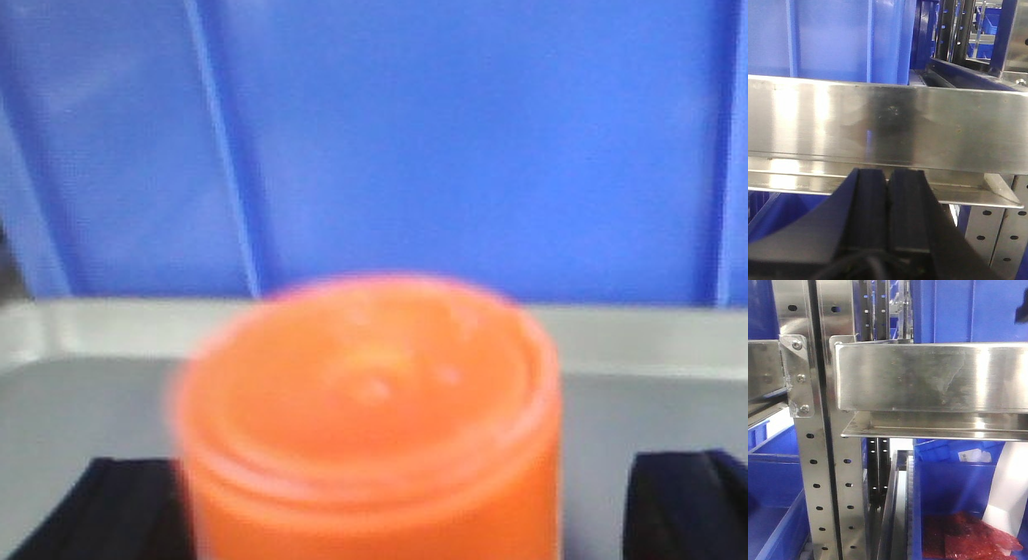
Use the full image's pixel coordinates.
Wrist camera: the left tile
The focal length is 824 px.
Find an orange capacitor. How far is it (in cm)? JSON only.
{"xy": [374, 477], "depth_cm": 8.2}
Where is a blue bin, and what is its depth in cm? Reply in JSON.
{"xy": [447, 79], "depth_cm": 21.9}
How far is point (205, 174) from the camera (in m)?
0.248
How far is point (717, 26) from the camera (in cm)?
20.1
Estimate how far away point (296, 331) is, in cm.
10.7
